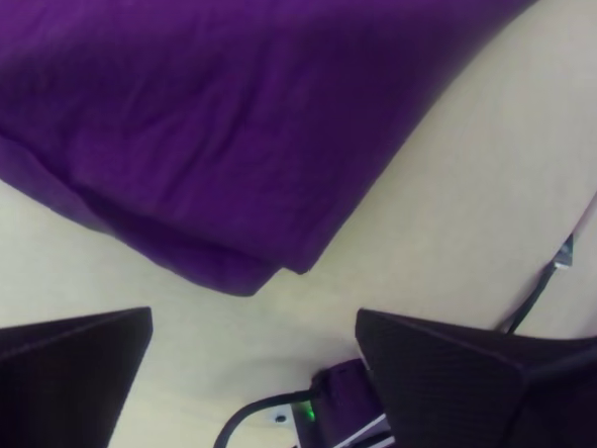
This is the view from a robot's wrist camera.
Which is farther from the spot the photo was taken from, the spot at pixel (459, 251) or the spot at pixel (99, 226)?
The spot at pixel (459, 251), I'd say.
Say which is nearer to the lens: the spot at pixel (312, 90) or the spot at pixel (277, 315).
the spot at pixel (312, 90)
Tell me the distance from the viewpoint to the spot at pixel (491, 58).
Looks like 6.0 in.
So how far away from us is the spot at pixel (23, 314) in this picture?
Looks like 6.0 in.
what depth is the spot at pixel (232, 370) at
Looks like 7.9 in.
